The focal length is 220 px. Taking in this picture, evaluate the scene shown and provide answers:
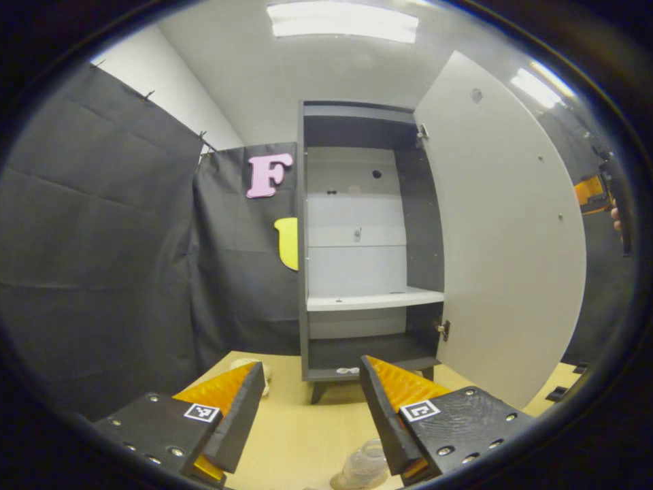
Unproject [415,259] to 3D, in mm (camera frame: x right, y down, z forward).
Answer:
(315, 57, 726)

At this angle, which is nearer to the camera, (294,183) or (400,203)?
(400,203)

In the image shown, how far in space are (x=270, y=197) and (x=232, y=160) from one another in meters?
0.45

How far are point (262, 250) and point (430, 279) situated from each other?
0.85 metres

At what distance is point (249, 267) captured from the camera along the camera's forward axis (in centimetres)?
109.9

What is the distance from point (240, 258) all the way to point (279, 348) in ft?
1.93

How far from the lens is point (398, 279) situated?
80.6 cm

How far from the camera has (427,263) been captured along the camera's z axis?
632 mm

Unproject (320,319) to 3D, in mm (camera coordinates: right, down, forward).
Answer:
(-17, 301, 733)

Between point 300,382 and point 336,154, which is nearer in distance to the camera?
point 300,382

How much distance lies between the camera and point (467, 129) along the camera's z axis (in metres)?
0.34

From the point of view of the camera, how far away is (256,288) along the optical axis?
107.4 centimetres

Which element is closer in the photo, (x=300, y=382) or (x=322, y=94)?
(x=300, y=382)

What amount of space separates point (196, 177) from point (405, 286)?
1406 millimetres

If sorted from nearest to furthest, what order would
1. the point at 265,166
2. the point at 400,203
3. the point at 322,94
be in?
the point at 400,203, the point at 265,166, the point at 322,94

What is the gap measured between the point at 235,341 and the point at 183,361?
1.072 feet

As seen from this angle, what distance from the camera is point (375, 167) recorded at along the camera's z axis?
84.9 cm

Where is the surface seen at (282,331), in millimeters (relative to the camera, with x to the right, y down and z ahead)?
(-222, 511, 1038)

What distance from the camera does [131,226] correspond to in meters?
0.66

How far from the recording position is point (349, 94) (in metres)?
2.08

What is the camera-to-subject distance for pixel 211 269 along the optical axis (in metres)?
1.07

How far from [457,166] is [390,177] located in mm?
441

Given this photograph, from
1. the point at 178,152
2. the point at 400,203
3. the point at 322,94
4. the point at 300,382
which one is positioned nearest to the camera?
the point at 300,382
